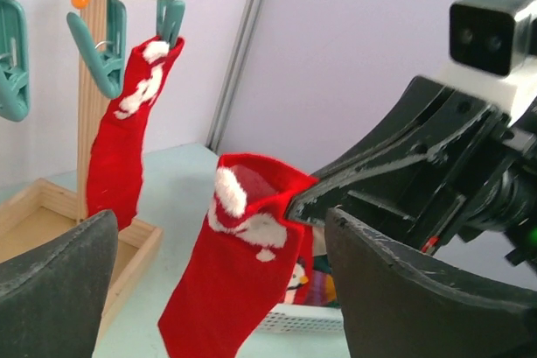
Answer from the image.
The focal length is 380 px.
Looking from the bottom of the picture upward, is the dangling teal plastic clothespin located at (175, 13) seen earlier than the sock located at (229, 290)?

No

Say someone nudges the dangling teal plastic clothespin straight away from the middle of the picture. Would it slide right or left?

Left

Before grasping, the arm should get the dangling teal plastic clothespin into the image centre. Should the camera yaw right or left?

Left

